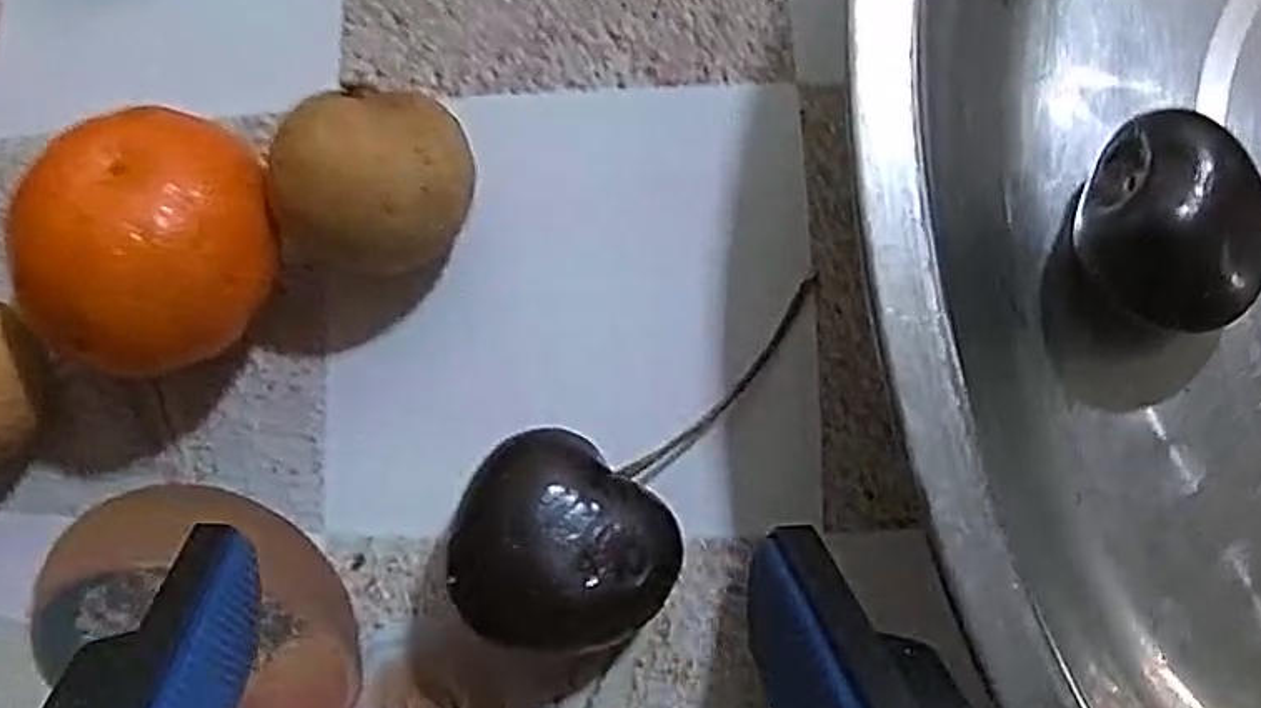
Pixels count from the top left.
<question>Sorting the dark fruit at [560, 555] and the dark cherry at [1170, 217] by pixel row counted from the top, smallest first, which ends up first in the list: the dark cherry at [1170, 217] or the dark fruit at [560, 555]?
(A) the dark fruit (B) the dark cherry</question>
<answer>B</answer>
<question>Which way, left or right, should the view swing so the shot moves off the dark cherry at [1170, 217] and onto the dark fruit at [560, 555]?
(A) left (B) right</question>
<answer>A</answer>
